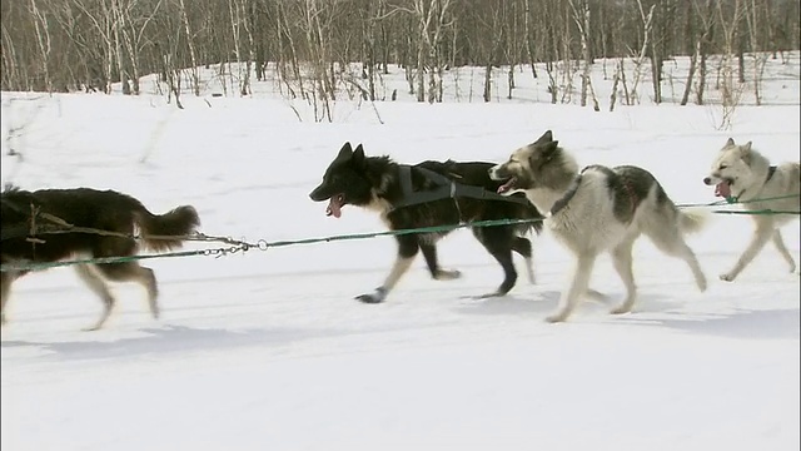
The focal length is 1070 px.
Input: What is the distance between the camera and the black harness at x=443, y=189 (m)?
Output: 4.54 metres.
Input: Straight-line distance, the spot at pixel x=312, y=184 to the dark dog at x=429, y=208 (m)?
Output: 0.67 metres.
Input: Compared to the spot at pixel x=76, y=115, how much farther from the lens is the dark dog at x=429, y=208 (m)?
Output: 0.91 metres.
